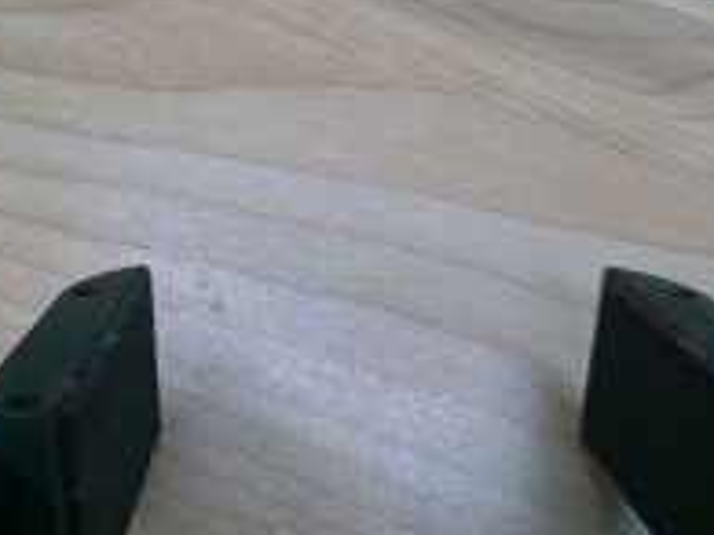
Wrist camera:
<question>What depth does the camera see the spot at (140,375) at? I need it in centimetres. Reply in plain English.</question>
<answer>Measured from the camera, the spot at (140,375) is 8.3 centimeters away.</answer>
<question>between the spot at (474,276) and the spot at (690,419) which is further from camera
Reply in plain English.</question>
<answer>Out of the spot at (474,276) and the spot at (690,419), the one further from the camera is the spot at (474,276).</answer>
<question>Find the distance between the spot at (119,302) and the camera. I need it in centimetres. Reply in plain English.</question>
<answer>The distance between the lens and the spot at (119,302) is 8.0 centimeters.</answer>
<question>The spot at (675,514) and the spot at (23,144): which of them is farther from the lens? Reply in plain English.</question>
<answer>Of the spot at (675,514) and the spot at (23,144), the more remote from the camera is the spot at (23,144).</answer>
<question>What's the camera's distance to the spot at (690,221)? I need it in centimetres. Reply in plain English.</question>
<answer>The spot at (690,221) lies at roughly 12.9 centimeters from the camera.</answer>
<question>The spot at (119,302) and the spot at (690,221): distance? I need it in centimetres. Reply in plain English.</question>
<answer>The direct distance between the spot at (119,302) and the spot at (690,221) works out to 9.2 centimeters.</answer>
